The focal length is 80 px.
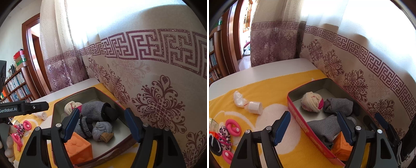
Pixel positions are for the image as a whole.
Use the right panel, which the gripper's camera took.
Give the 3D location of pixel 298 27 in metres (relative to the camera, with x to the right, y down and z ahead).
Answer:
(-0.089, -0.370, 0.349)

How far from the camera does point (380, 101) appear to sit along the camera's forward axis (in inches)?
7.64

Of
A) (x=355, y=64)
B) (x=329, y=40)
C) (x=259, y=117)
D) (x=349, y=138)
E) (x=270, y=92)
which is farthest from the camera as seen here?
(x=329, y=40)

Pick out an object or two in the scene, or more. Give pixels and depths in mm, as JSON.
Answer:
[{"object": "white plastic-wrapped roll", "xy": [255, 107], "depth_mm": 176}, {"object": "red rectangular tin", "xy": [299, 120], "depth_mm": 186}]

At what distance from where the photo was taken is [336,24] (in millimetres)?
236

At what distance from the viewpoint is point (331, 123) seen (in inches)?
7.01

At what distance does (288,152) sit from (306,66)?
41.4 cm

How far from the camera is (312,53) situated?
0.442 m

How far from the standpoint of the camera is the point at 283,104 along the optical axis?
24.2cm

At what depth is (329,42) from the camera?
314 mm

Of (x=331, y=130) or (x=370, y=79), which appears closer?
(x=331, y=130)

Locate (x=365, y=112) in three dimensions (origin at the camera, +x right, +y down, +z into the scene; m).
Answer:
(0.171, 0.073, 0.218)

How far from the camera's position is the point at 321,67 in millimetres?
417

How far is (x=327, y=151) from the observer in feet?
0.414

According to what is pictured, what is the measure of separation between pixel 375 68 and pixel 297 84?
11.36 inches

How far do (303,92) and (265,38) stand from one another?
1.401ft

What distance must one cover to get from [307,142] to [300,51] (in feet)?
1.722

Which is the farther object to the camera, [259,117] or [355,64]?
[355,64]
